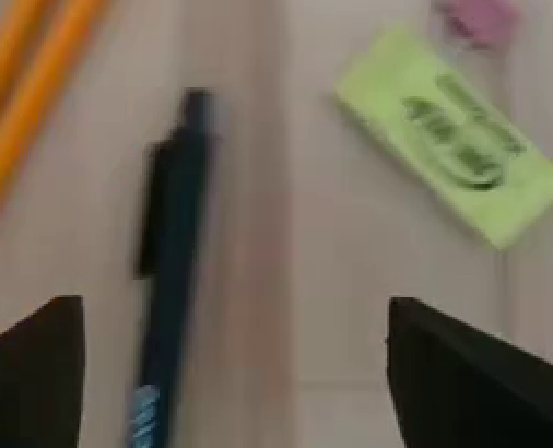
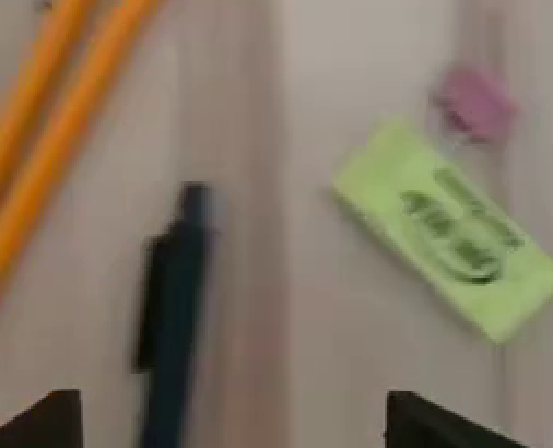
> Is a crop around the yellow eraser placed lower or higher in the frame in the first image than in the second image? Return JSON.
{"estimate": "higher"}
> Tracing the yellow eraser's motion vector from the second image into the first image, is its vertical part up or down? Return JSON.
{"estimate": "up"}
